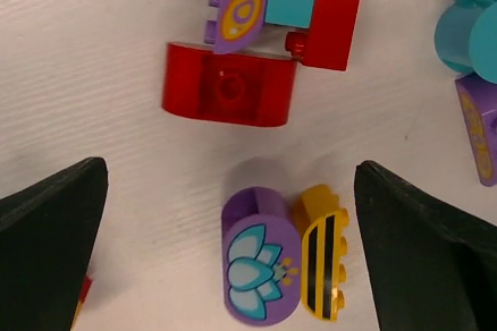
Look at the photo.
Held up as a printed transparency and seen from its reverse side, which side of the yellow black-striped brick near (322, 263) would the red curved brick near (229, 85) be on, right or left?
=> right
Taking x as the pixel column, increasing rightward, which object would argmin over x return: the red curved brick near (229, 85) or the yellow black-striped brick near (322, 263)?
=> the red curved brick
